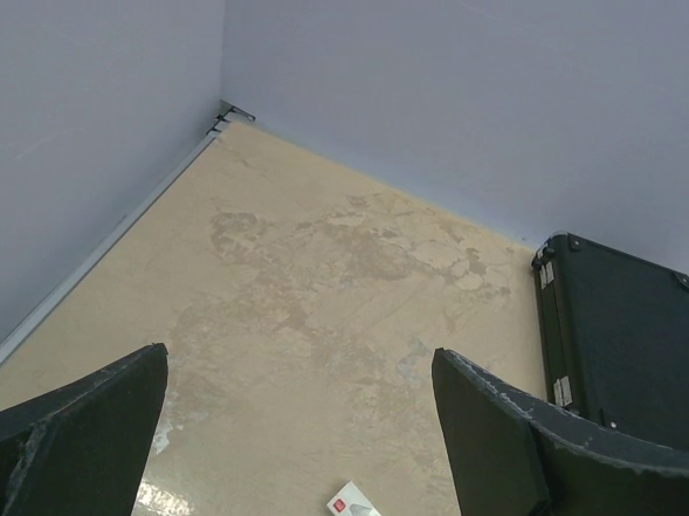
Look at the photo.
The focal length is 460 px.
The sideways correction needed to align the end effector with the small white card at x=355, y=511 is 1.3 inches to the right.
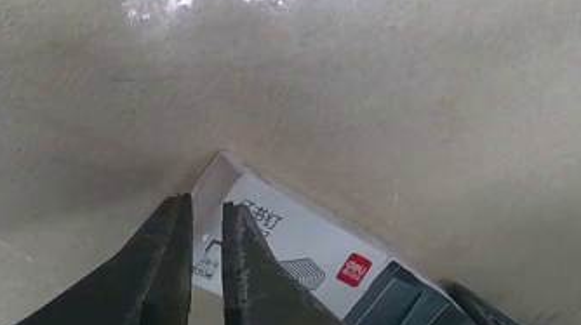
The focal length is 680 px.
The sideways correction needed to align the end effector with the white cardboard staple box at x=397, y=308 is 2.1 inches to the right.
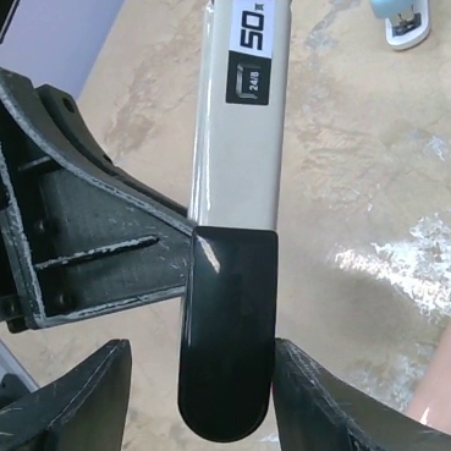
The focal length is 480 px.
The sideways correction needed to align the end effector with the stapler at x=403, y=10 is 5.4 inches to the right.
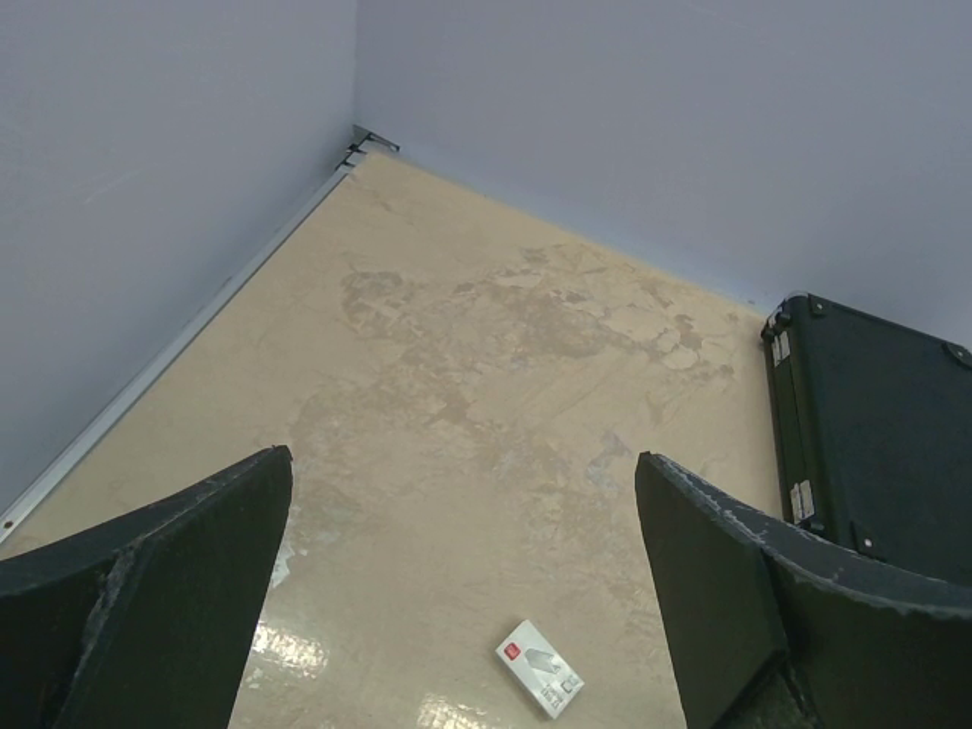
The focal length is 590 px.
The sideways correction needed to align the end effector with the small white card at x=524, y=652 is 1.1 inches to the right.
